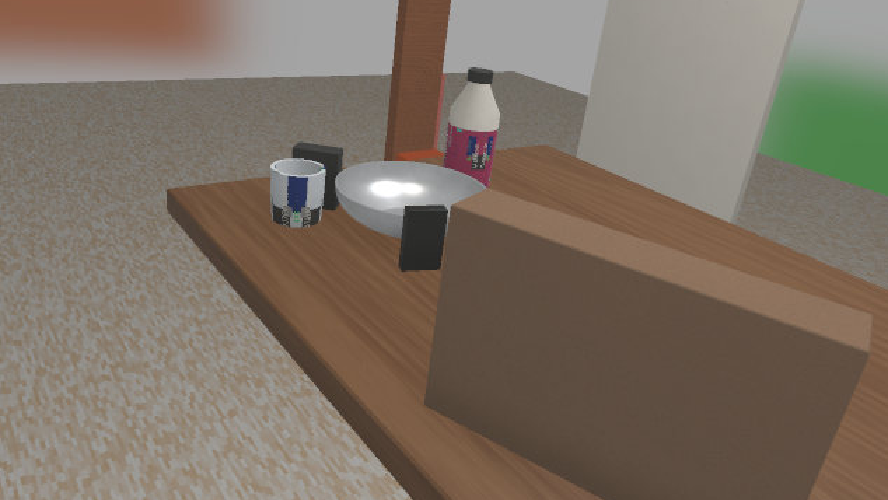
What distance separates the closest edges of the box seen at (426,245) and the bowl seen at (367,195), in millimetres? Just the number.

8

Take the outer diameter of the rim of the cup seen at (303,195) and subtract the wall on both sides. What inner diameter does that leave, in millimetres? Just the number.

48

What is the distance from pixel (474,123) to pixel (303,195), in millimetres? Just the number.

217

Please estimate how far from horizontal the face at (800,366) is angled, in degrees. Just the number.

90

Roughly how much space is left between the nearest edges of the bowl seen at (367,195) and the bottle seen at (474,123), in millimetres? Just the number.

9

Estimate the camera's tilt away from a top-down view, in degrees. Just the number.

65

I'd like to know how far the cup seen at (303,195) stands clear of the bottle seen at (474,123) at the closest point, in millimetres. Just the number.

161

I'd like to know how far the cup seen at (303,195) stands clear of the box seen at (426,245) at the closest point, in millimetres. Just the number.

118

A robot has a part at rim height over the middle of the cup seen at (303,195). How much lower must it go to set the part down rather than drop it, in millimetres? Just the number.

53

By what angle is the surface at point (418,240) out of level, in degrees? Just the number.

90

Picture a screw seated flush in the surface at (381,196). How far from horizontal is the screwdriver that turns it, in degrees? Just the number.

59

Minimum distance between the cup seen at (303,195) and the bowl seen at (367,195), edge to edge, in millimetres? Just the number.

11

